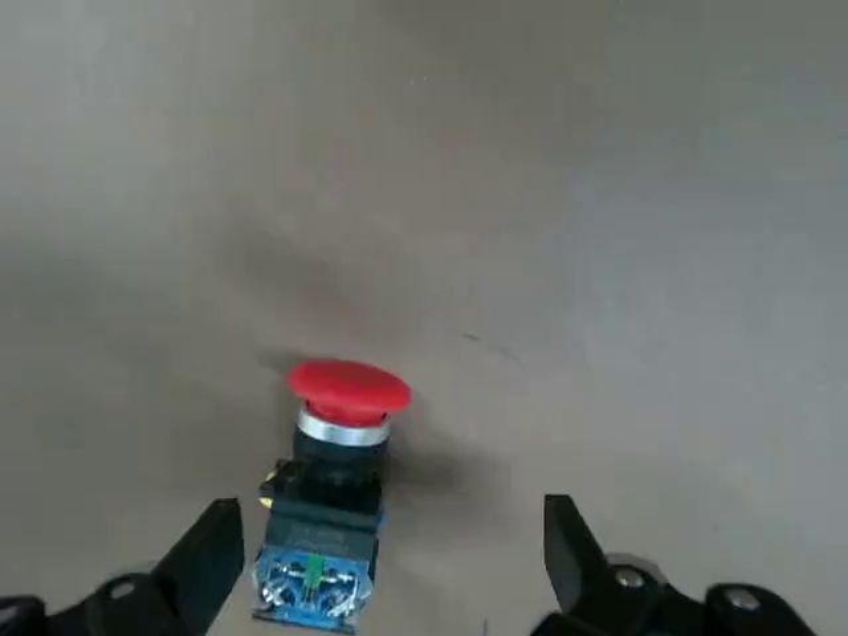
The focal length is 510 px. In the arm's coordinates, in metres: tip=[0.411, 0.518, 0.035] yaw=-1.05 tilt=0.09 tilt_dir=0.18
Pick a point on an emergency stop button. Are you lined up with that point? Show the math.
Emergency stop button: at (330, 489)
Spot straight below the gripper: (399, 477)
Gap right in the image ≈ -0.019 m
Gap up in the image ≈ 0.005 m (measured in the arm's xy plane; from this camera angle, the point appears below the landing spot)
Image right, in the arm's axes = (cos(yaw), sin(yaw)) = (cos(-1.05), sin(-1.05)) = (0.498, -0.867)
Image up, in the arm's axes = (-sin(yaw), cos(yaw)) = (0.867, 0.498)
Move = gap right × image right + gap up × image up = -0.019 × (0.498, -0.867) + 0.005 × (0.867, 0.498) = (-0.005, 0.019) m
Target = tip + move = (0.411, 0.518) + (-0.005, 0.019) = (0.406, 0.537) m
Length of the move = √((-0.005)² + 0.019²) = 0.01965 m
Lined up (within 0.02 m)? 0.01965 < 0.02, so yes
